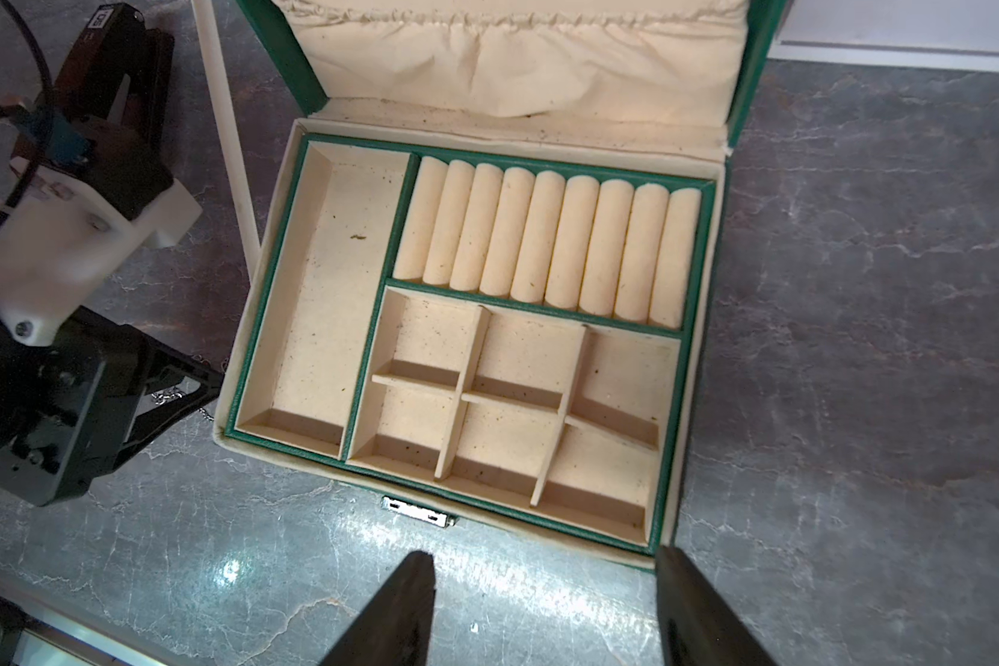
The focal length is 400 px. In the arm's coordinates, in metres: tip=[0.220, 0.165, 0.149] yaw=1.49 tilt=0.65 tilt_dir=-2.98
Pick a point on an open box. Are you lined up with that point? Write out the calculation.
Open box: at (319, 289)
Spot straight below the gripper: (576, 494)
Error right in the picture ~ -0.144 m
Error up in the picture ~ 0.098 m
Picture right, in the arm's axes = (cos(yaw), sin(yaw)) = (cos(1.49), sin(1.49)) = (0.081, 0.997)
Picture up, in the arm's axes = (-sin(yaw), cos(yaw)) = (-0.997, 0.081)
Move = error right * picture right + error up * picture up = -0.144 * (0.081, 0.997) + 0.098 * (-0.997, 0.081) = (-0.109, -0.136) m
New position = tip + move = (0.220, 0.165) + (-0.109, -0.136) = (0.111, 0.029) m
Length of the move = sqrt((-0.109)**2 + (-0.136)**2) = 0.174 m
Lined up (within 0.02 m)? 0.174 >= 0.02, so no
